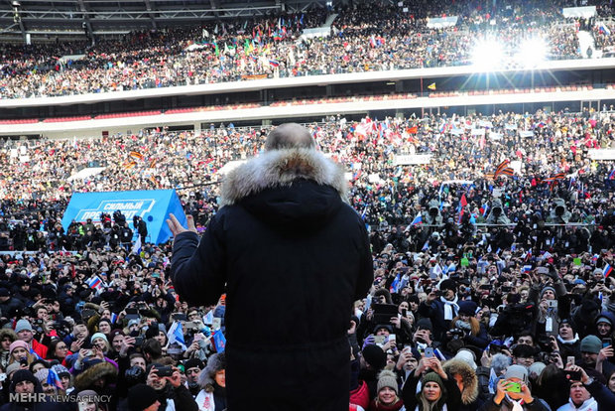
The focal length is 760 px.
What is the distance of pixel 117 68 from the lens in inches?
2218

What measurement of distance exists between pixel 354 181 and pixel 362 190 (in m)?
3.88

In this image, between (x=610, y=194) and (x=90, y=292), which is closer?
(x=90, y=292)

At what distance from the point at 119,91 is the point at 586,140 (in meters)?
32.6

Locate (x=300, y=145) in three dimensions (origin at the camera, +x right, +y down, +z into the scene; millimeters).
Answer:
(-28, -223, 2820)

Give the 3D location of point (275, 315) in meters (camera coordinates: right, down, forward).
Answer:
(-0.11, 0.38, 2.66)

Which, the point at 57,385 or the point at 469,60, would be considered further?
the point at 469,60

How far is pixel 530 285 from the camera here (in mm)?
11602

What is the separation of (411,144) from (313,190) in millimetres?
36546

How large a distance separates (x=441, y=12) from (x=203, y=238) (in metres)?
51.3

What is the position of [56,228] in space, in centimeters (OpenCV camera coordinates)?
(-886, 82, 2673)

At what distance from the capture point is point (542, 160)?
34.7 m

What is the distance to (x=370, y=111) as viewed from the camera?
51.2 meters

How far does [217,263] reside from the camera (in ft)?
8.84

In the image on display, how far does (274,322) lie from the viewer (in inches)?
105

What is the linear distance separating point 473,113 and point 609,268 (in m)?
34.8

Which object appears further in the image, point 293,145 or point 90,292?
point 90,292

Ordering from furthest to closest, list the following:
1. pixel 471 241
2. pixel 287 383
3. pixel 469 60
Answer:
pixel 469 60, pixel 471 241, pixel 287 383

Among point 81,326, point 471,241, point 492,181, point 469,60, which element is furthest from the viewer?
point 469,60

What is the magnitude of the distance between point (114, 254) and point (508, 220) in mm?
11245

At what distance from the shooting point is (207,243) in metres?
2.71

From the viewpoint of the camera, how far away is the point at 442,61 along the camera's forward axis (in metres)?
47.3

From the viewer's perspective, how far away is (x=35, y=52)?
199 feet
